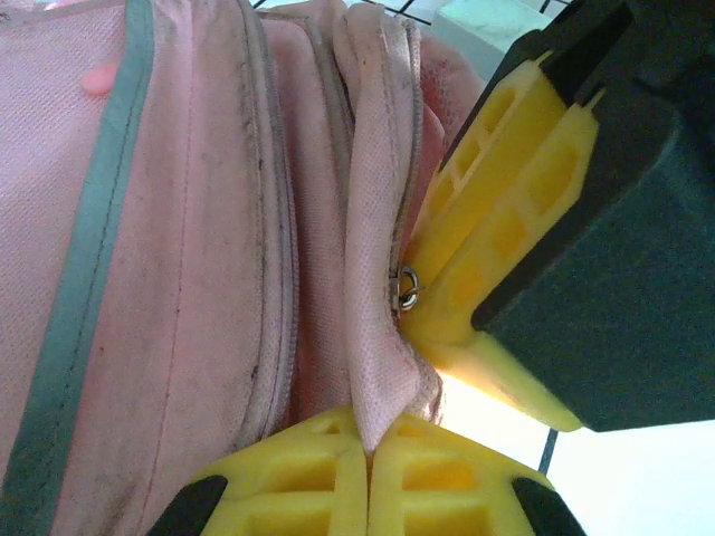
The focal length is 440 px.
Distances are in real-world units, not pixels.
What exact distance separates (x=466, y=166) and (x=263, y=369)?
6.5 centimetres

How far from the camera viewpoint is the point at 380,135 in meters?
0.096

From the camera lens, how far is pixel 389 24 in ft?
0.348

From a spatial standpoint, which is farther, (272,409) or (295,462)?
(272,409)

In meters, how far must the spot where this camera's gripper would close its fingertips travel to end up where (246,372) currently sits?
0.028

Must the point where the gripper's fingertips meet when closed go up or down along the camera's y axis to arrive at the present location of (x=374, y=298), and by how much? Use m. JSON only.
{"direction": "up", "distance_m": 0.029}

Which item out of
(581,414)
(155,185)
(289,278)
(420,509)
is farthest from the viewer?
(155,185)

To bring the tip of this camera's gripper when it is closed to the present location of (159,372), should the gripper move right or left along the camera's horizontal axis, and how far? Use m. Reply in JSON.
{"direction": "left", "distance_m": 0.048}

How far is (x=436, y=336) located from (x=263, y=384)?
0.129 ft

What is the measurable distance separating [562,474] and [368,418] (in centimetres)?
15.8

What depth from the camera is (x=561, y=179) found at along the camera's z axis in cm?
6.9

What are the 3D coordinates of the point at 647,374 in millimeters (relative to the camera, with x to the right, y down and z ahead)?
(47, 17, 70)

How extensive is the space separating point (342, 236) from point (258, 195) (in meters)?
0.025

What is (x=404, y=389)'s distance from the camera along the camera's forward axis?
0.081 meters

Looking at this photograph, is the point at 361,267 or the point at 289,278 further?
the point at 289,278

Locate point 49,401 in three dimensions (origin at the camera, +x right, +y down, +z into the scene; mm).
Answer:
(-71, 31, 102)

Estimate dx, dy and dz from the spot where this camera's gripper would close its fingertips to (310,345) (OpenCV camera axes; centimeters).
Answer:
(-1.3, -1.6, 1.5)

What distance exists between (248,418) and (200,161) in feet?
0.246

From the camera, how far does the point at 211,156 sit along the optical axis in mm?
126

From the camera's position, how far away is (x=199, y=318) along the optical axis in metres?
0.108

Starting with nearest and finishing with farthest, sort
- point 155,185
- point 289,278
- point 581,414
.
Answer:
point 581,414 < point 289,278 < point 155,185

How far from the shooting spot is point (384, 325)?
0.083 meters

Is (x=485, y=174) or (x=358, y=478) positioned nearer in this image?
(x=358, y=478)

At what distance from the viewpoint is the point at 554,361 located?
0.070m

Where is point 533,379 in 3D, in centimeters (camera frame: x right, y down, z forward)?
(3.0, 1.8, 7.4)

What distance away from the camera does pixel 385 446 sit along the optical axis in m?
0.074

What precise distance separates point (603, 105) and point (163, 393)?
10.2 cm
